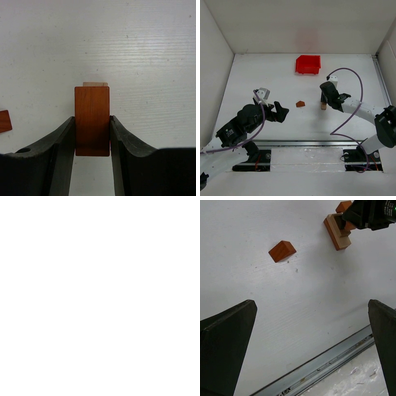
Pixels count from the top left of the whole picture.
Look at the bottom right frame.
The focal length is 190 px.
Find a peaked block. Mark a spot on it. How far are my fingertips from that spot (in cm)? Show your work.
Where the fingertips would meet: pixel (311, 303), depth: about 14.9 cm
Peaked block: pixel (282, 251), depth: about 40.3 cm
Ahead = object depth - fingertip depth = 40.3 - 14.9 = 25.4 cm
Right of the fingertips: about -7.2 cm
Down from the fingertips: about -8.3 cm
Total distance = sqrt(ahead^2 + right^2 + down^2) = sqrt(25.4^2 + (-7.2)^2 + (-8.3)^2) = 27.7 cm
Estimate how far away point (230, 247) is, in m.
0.383
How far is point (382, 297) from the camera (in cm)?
49.2
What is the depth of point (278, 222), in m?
0.444
